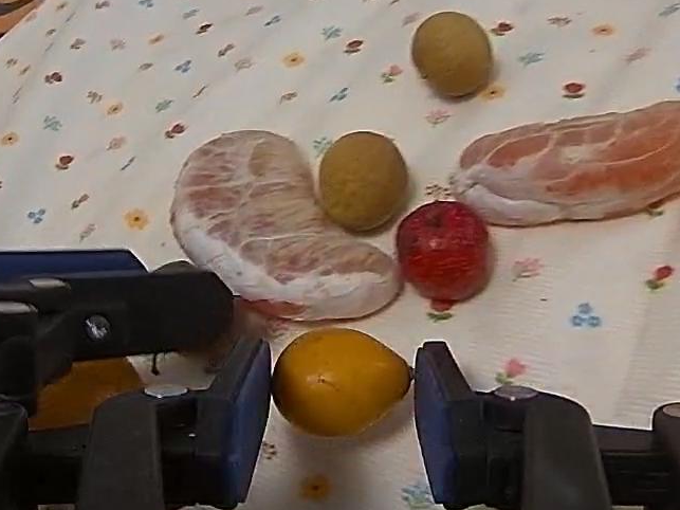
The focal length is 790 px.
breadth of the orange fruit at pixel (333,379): 0.9 inches
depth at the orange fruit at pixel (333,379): 5.4 inches
